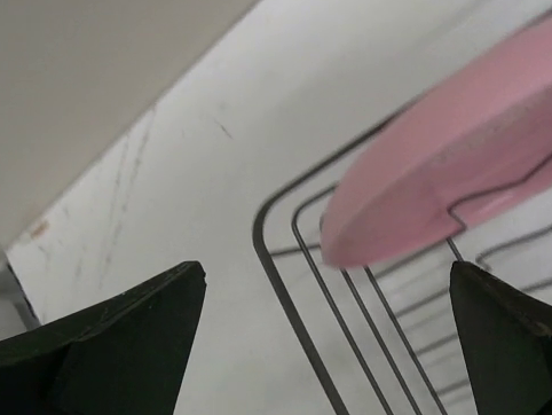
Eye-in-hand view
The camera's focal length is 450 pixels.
- What's the distance from my viewpoint to the pink plate near column 521, row 161?
- About 23 centimeters
- Test item: indicate whether the pink plate near column 521, row 161 is located left or right of the gripper.
- Right
